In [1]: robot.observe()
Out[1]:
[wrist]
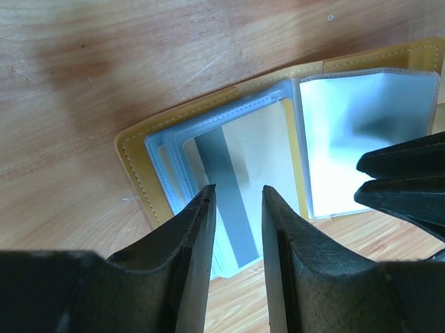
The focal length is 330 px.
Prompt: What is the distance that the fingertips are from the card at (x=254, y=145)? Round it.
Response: 1 inch

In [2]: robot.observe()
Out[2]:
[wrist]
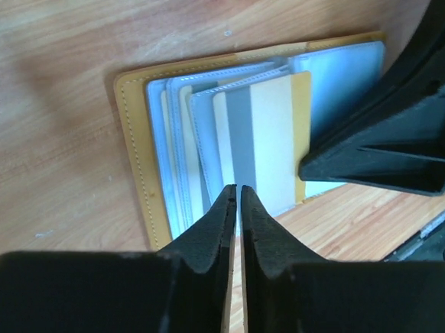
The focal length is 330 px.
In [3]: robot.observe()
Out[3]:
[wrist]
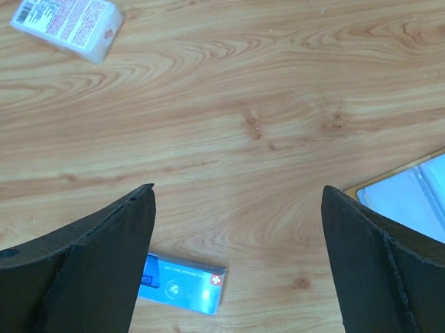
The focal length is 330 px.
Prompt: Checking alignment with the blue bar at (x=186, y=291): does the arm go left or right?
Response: left

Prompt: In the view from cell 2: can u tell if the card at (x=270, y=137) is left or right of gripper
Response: right

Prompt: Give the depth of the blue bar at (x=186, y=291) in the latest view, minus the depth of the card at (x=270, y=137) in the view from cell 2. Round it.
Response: 5 inches

